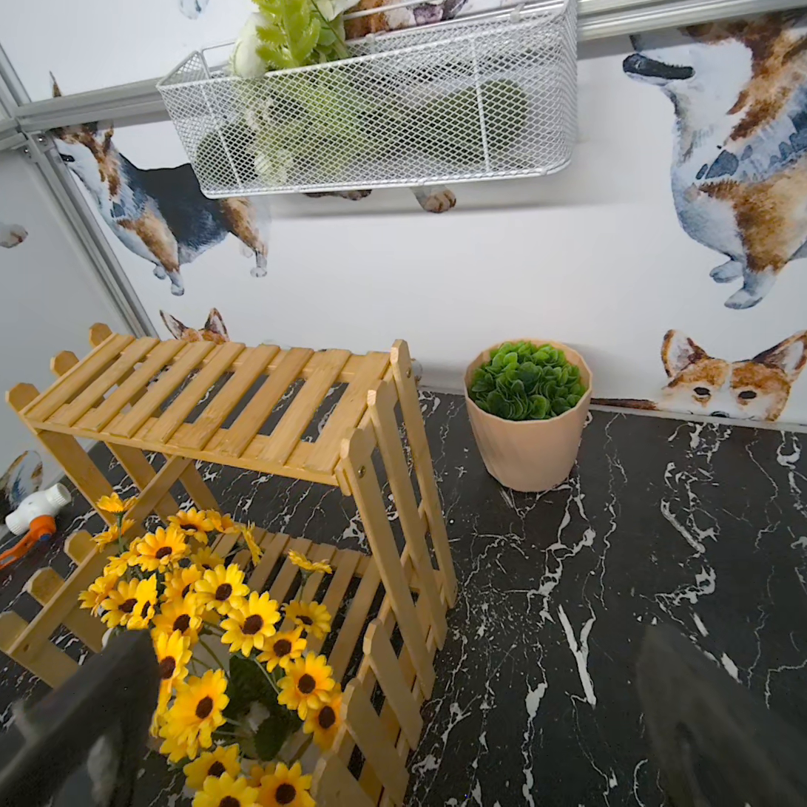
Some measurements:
**Question:** Estimate how far the beige succulent pot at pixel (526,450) sits to the left or right of the gripper tips.
**Answer:** 13 centimeters right

**Question:** How far must you still advance to be level with the beige succulent pot?
**Answer:** 37 centimeters

